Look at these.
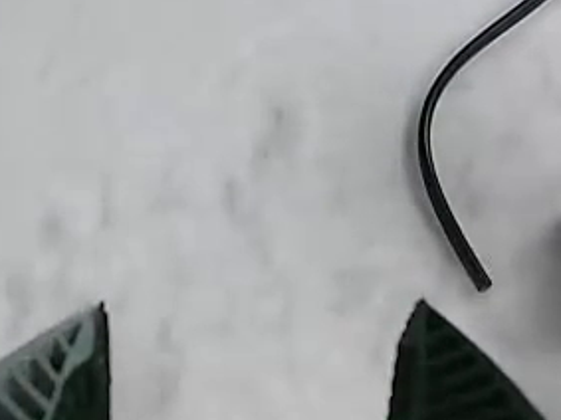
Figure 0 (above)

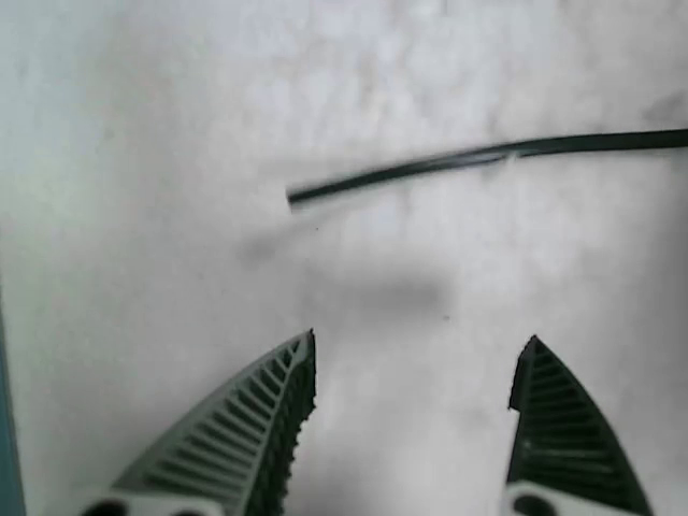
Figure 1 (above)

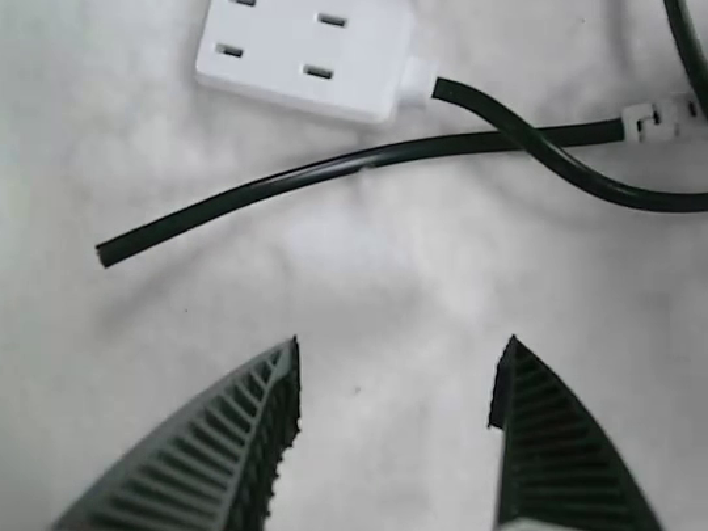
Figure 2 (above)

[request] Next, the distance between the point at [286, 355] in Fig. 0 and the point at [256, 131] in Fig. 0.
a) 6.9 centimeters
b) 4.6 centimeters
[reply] a)
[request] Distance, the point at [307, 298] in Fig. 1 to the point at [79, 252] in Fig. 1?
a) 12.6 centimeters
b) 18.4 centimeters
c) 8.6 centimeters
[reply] c)
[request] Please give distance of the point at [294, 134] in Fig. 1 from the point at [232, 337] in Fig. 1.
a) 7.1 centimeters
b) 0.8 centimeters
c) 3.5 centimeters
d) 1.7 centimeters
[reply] a)
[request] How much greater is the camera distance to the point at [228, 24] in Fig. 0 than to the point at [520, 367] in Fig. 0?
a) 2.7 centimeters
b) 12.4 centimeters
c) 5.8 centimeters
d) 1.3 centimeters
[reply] c)
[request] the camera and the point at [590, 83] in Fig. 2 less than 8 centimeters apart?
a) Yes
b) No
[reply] b)
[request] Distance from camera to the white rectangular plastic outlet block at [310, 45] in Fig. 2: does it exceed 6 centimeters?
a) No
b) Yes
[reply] b)
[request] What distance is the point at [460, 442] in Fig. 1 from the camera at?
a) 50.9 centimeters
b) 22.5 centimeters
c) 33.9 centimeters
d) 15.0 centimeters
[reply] d)
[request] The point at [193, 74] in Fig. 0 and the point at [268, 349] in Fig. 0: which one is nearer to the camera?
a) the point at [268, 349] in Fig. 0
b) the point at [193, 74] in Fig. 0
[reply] a)
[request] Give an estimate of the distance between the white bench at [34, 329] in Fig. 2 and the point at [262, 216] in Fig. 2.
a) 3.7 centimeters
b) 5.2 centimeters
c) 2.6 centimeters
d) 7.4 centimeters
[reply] d)
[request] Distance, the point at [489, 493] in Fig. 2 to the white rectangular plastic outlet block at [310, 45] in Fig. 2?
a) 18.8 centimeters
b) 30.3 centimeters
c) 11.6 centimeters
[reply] c)
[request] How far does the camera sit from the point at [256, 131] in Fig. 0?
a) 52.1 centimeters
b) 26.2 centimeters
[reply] b)
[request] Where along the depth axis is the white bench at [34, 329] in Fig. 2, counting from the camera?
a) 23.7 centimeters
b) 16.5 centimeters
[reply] b)
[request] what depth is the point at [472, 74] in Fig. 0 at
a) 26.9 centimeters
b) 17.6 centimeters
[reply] a)
